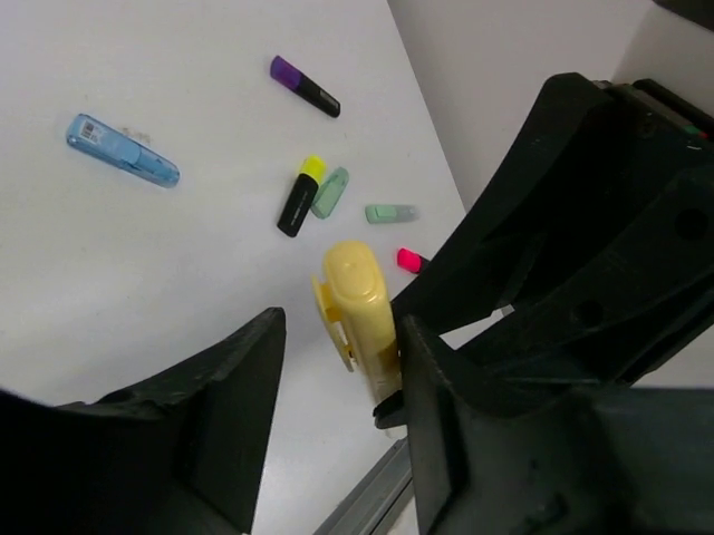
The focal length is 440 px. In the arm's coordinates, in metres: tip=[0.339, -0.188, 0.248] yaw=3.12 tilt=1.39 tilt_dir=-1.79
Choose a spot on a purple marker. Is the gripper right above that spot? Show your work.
Purple marker: pixel (283, 71)
Spot straight below the gripper: (98, 390)
Gap right in the picture ≈ 0.104 m
Gap up in the picture ≈ 0.366 m
Picture right, in the arm's axes = (cos(yaw), sin(yaw)) = (cos(3.12), sin(3.12)) = (-1.000, 0.022)
Picture up, in the arm's axes = (-sin(yaw), cos(yaw)) = (-0.022, -1.000)
Move = gap right × picture right + gap up × picture up = 0.104 × (-1.000, 0.022) + 0.366 × (-0.022, -1.000) = (-0.112, -0.364) m
Target = tip + move = (0.339, -0.188) + (-0.112, -0.364) = (0.227, -0.552) m
Distance to move = √((-0.112)² + (-0.364)²) = 0.381 m
Lined up (within 0.02 m)? 0.381 ≥ 0.02, so no
